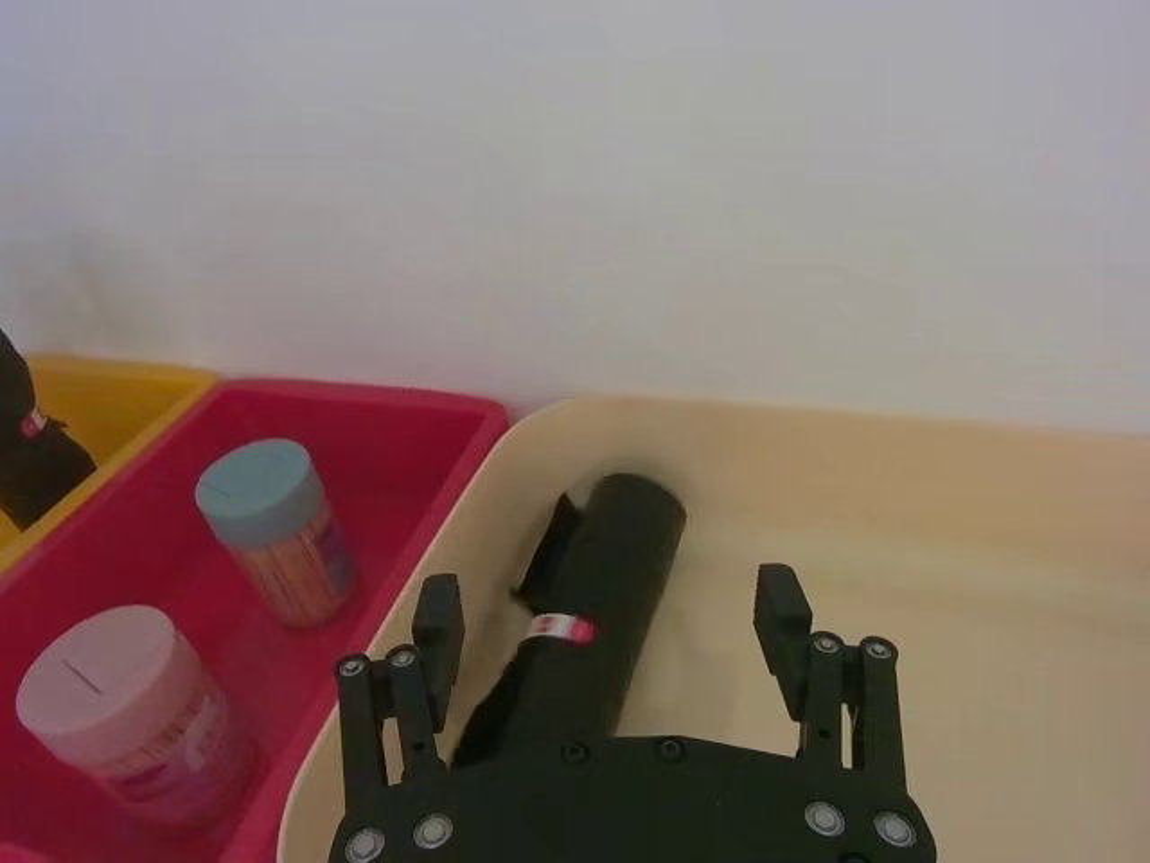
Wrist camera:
The white-lidded jar located at (121, 700), length end to end (cm)? Roughly is fine.
=> 9
Could you check which is nearer to the camera, the white-lidded jar located at (121, 700) or the red-and-white label located at (565, 628)?
=> white-lidded jar
